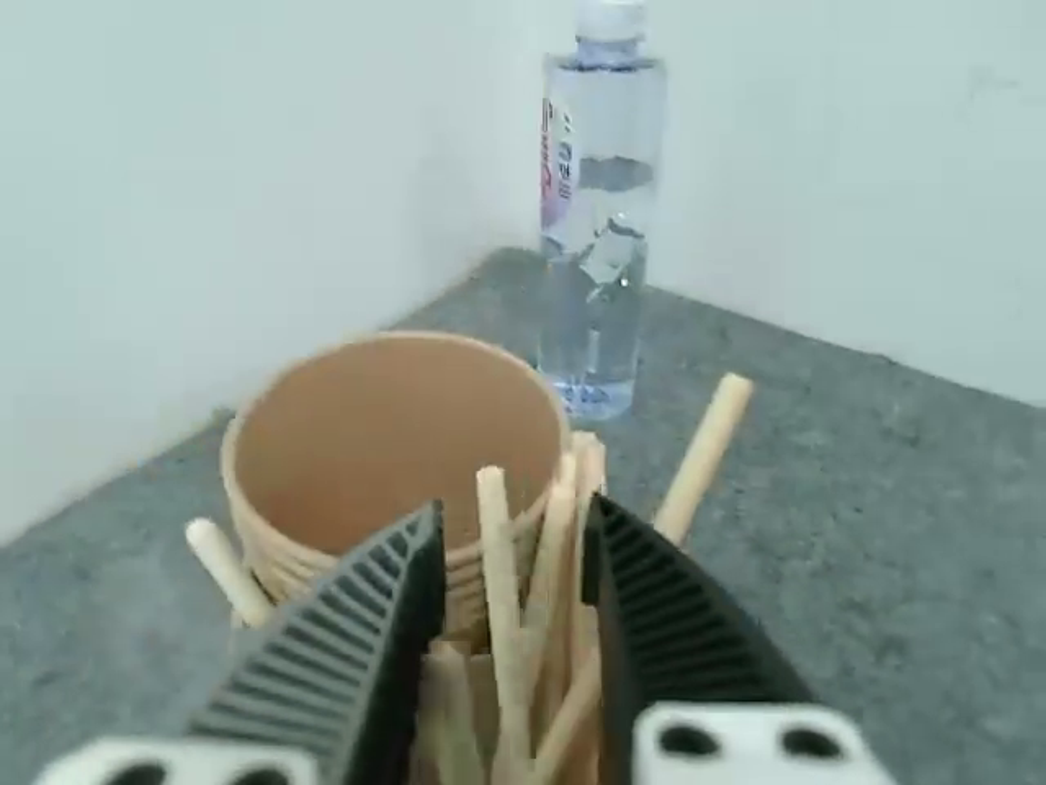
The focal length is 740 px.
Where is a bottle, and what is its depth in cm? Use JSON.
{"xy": [605, 90], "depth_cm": 40.0}
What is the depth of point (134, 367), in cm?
45.2
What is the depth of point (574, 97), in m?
0.407
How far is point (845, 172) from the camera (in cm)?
51.3
